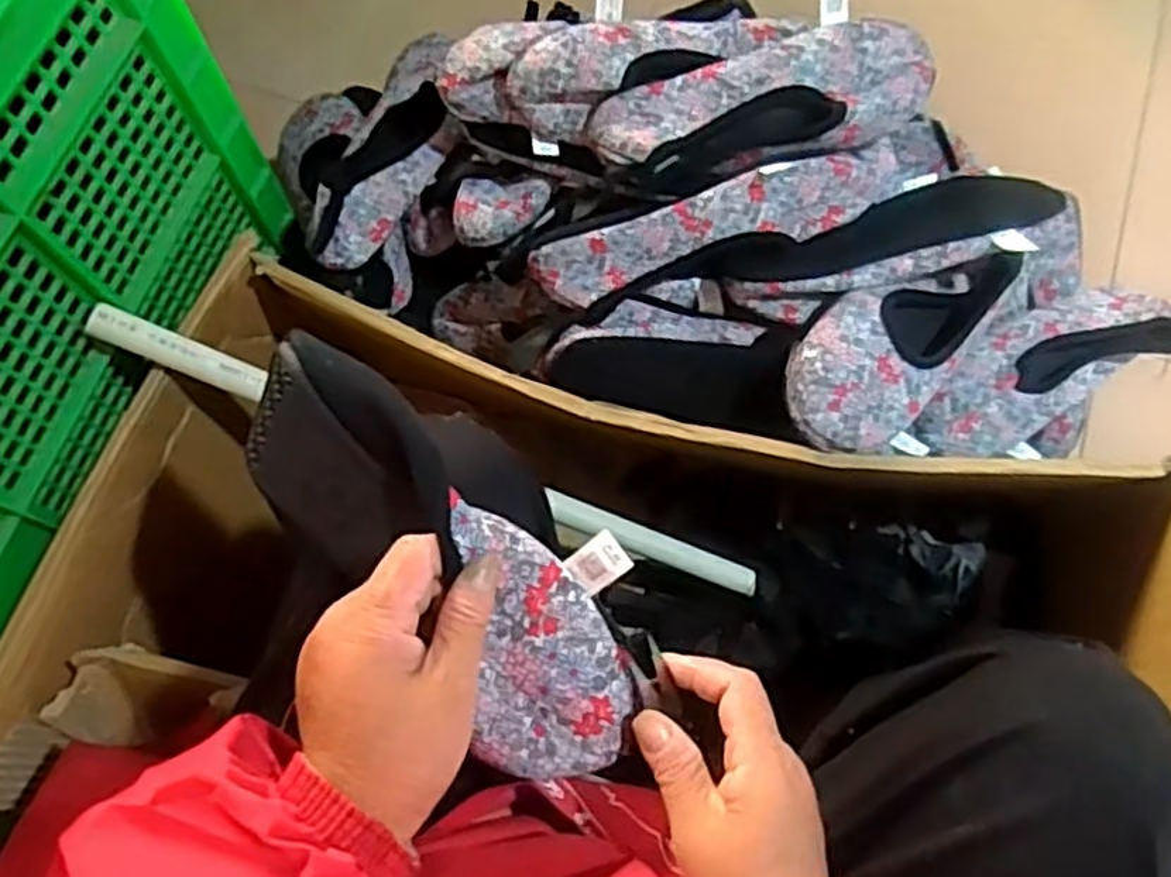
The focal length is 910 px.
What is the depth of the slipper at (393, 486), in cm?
41.3
